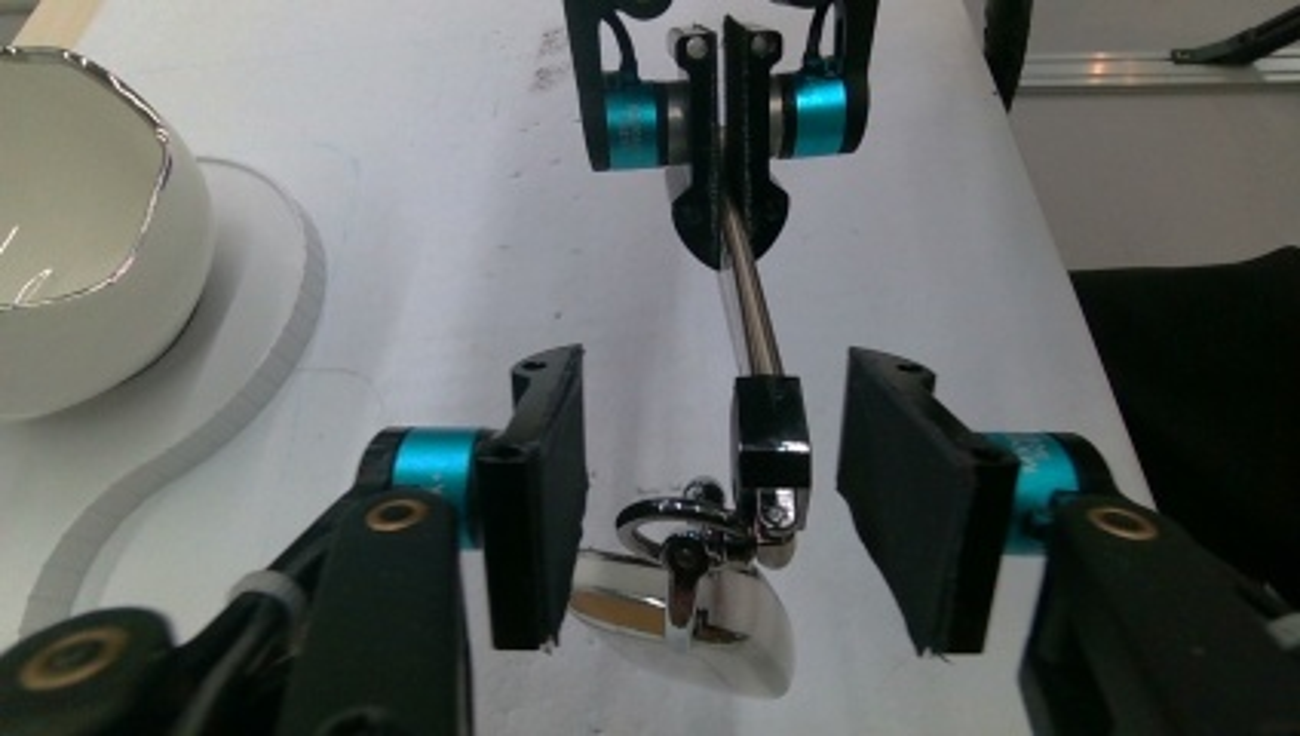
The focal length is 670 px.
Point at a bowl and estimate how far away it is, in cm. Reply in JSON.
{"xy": [78, 262], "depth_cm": 26.7}
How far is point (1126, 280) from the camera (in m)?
0.349
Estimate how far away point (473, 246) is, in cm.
29.1
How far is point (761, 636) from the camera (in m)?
0.112
